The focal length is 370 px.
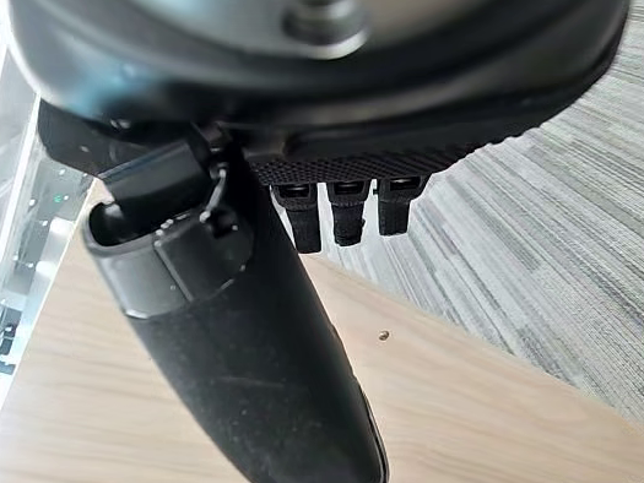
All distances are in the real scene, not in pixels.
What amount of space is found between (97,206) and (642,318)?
2.783ft

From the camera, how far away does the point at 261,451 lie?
0.064 m

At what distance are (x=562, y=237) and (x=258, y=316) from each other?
37.19 inches

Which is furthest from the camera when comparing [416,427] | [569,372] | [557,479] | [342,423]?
[569,372]

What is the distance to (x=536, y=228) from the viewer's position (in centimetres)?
89.4

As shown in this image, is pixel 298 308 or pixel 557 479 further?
pixel 557 479

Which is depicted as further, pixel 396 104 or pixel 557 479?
pixel 557 479

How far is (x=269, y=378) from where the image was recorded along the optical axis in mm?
59

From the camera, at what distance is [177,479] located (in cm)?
22.5

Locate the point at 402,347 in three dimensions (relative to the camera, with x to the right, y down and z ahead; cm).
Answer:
(5.1, 6.8, 23.3)

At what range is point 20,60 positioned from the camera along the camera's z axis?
0.167 feet

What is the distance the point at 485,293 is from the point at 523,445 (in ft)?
2.121

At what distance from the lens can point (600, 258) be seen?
0.753 meters

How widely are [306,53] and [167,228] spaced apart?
0.096 ft

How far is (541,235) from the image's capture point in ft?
2.868

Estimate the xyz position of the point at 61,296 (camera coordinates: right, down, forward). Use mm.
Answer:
(-118, 25, 160)

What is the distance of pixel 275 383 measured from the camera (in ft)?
0.195

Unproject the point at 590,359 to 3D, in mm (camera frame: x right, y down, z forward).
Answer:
(492, 219, 684)

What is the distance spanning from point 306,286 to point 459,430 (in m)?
0.287

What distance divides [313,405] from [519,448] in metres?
0.353

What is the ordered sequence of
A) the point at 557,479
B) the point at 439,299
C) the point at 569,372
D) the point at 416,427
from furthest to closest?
the point at 439,299 → the point at 569,372 → the point at 557,479 → the point at 416,427

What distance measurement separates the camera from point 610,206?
2.569 feet

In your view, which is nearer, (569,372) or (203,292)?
(203,292)
